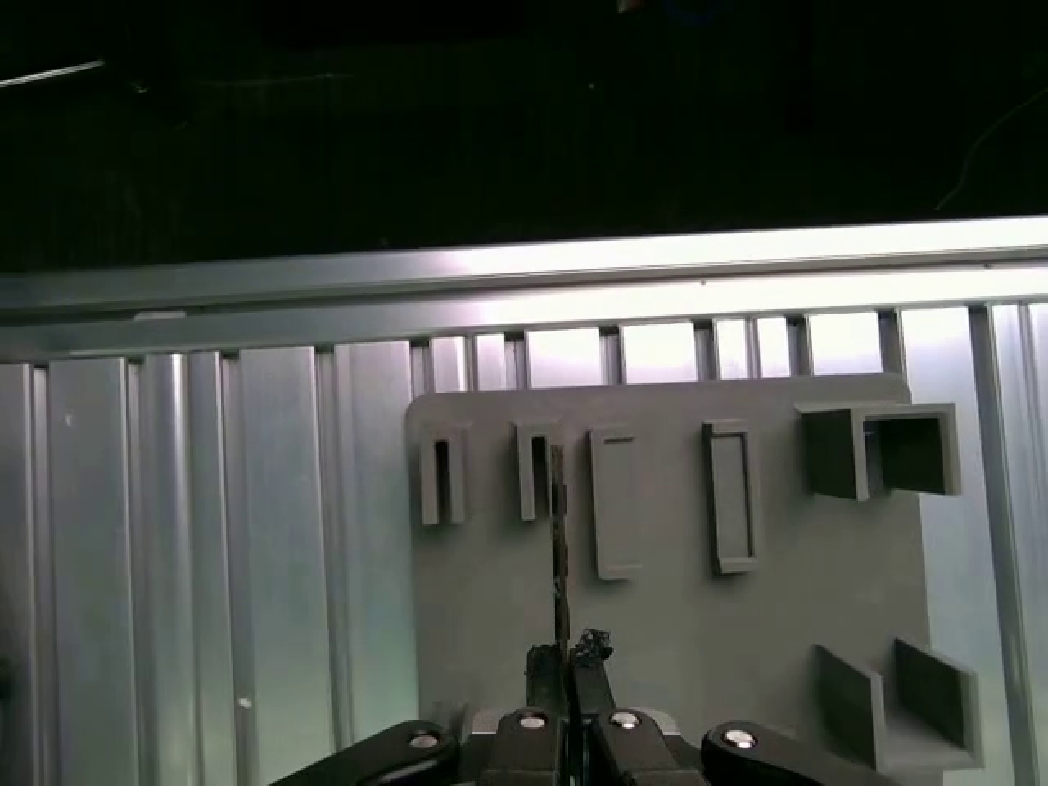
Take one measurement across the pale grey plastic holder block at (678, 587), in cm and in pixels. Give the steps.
True size ≈ 20.7 cm
Edges: (415, 596), (924, 579)
Size in pixels = √((924 - 415)² + (596 - 579)²) = 509 px
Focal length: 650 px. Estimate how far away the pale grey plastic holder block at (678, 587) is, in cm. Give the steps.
Depth = focal length · true size / size in pixels = 650 · 20.7 / 509 = 26.4 cm
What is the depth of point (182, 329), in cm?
26.8
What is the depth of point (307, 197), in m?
1.062
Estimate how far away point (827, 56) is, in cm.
111.0
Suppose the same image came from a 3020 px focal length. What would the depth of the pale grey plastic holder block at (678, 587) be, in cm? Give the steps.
Depth = focal length · true size / size in pixels = 3020 · 20.7 / 509 = 122.8 cm
